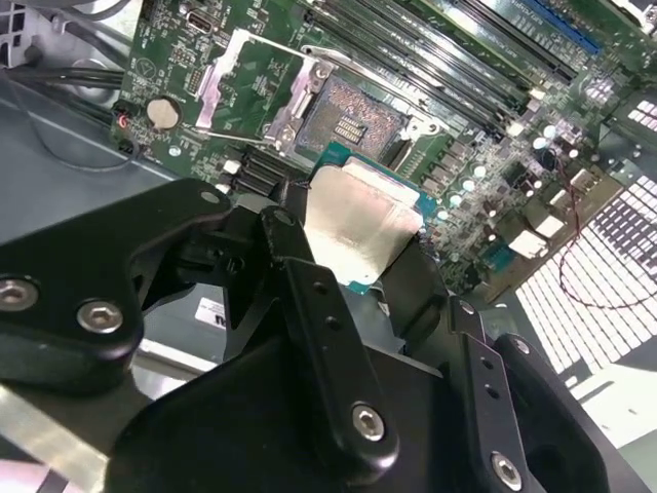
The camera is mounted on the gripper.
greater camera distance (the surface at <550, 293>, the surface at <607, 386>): The surface at <550, 293>
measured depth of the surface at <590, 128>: 10.6 in
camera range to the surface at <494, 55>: 9.6 in
